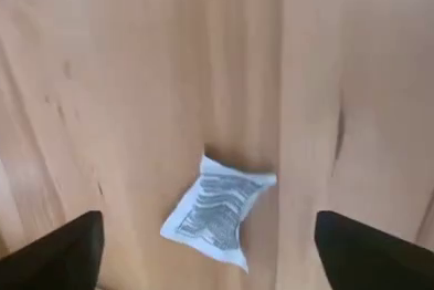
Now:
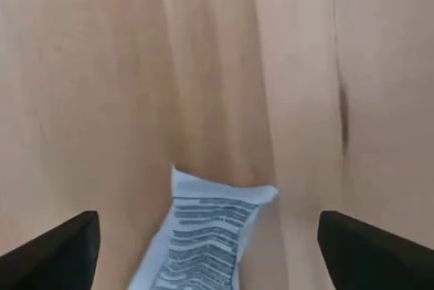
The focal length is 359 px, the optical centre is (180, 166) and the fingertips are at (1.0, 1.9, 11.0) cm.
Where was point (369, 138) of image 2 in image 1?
[357, 152]
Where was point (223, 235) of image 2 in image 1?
[234, 200]
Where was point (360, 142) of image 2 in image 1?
[349, 155]
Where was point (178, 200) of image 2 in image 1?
[203, 176]
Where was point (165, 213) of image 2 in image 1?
[194, 180]
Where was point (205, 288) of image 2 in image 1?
[217, 232]
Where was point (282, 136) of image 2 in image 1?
[288, 141]
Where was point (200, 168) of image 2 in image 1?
[223, 155]
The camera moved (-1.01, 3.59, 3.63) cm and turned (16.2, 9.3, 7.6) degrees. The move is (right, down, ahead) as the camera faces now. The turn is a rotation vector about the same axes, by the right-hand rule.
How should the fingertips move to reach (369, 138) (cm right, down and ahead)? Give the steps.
Match in image 1: (357, 152)
Lens distortion: small
With the camera's turn undone = (357, 152) rotated by (-16.2, -9.3, -7.6) degrees = (295, 234)
Parallax in y = 234 − 138 = 96 px
Pixels from centre = 234 − 166 = 68 px
Depth = (focal length × move down − pixels from centre × move ahead) ÷ parallax = (359 × 3.59 − 68 × 3.63) ÷ 96 = (1288.81 − 246.84) ÷ 96 = 1041.97 ÷ 96 = 10.9 cm
Right of the camera = (x − centre x) × depth ÷ focal length = (369 − 180) × 10.9 ÷ 359 = 5.7 cm
Down from the camera = (y − centre y) × depth ÷ focal length = (138 − 166) × 10.9 ÷ 359 = -0.9 cm
Offset = (right, down, depth) − fingertips = (5.7, -0.9, 10.9) − (1.0, 1.9, 11.0) = (4.7, -2.8, -0.1) cm
Between the fingers? no
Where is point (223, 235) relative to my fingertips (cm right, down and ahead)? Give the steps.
Match in image 1: (234, 200)
Lens distortion: small
With the camera's turn undone = (234, 200) rotated by (-16.2, -9.3, -7.6) degrees = (188, 303)
Parallax in y = 303 − 235 = 68 px
Pixels from centre = 303 − 166 = 137 px
Depth = (focal length × move down − pixels from centre × move ahead) ÷ parallax = (359 × 3.59 − 137 × 3.63) ÷ 68 = (1288.81 − 497.31) ÷ 68 = 791.5 ÷ 68 = 11.6 cm
Right of the camera = (x − centre x) × depth ÷ focal length = (223 − 180) × 11.6 ÷ 359 = 1.4 cm
Down from the camera = (y − centre y) × depth ÷ focal length = (235 − 166) × 11.6 ÷ 359 = 2.2 cm
Offset = (right, down, depth) − fingertips = (1.4, 2.2, 11.6) − (1.0, 1.9, 11.0) = (0.4, 0.3, 0.6) cm
Between the fingers? maybe
